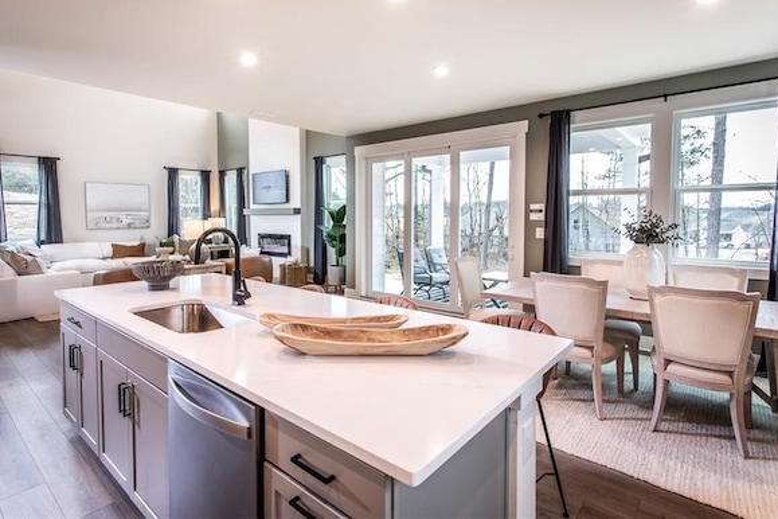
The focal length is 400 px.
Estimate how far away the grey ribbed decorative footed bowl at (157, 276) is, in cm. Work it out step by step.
Endpoints: (131, 269), (183, 269)
Actual size ≈ 31.6 cm
Size in pixels = 183 − 131 = 52 px
Depth = focal length × actual size ÷ size in pixels = 400 × 31.6 ÷ 52 = 243.1 cm
